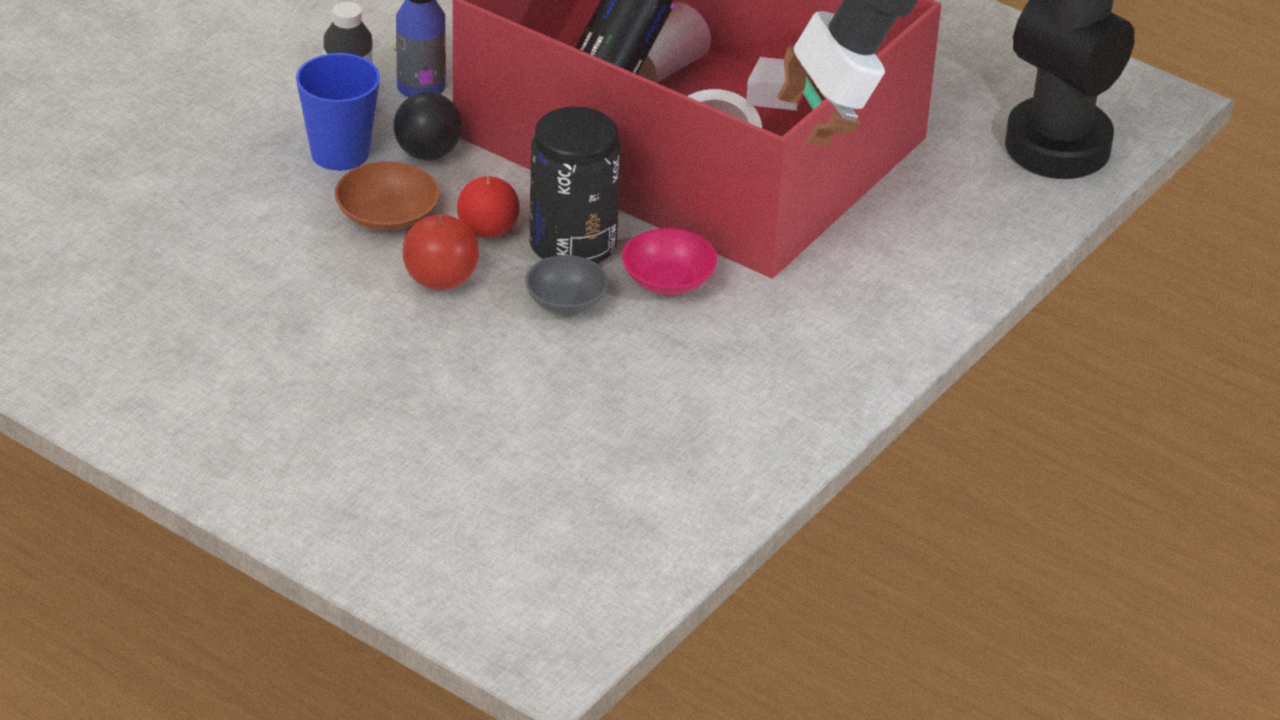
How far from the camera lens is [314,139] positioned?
3326mm

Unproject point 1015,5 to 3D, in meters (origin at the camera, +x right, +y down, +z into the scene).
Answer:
(0.600, -0.566, 5.178)

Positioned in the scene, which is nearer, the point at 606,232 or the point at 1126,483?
the point at 606,232

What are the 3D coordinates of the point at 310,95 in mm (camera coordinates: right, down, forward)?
(-333, -268, 3281)

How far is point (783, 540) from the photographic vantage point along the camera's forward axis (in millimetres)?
2977

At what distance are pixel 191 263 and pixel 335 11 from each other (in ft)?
1.087

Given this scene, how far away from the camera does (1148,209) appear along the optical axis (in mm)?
4777

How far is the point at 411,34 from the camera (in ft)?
11.141

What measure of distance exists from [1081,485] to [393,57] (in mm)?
1270

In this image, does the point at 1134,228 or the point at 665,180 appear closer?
the point at 665,180

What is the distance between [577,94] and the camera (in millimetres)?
3259

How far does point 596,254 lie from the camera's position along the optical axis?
3.227 metres

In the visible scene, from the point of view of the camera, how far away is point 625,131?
10.652ft

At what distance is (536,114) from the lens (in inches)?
130.30

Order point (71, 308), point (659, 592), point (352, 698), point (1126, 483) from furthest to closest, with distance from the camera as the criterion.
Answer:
point (1126, 483) > point (352, 698) > point (71, 308) > point (659, 592)

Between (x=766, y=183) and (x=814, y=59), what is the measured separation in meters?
0.224

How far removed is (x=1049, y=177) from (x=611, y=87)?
48.7cm

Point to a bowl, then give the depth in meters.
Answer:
(386, 195), 3.310 meters
